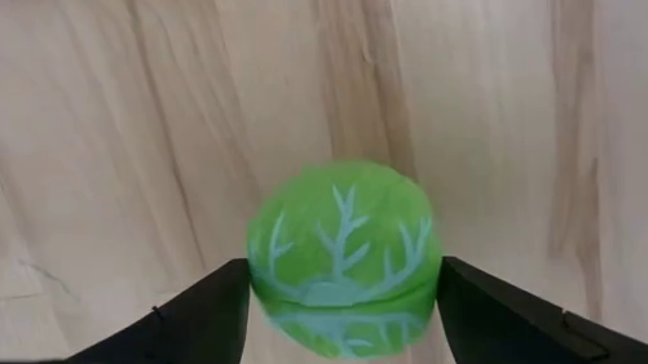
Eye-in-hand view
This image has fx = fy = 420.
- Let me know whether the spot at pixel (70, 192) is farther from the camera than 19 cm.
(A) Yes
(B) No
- (B) No
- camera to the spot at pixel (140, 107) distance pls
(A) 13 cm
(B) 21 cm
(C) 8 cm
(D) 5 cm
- (A) 13 cm
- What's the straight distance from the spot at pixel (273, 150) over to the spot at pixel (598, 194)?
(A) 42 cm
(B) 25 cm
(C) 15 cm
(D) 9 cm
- (D) 9 cm
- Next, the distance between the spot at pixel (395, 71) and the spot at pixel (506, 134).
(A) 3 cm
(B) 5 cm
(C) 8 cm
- (A) 3 cm
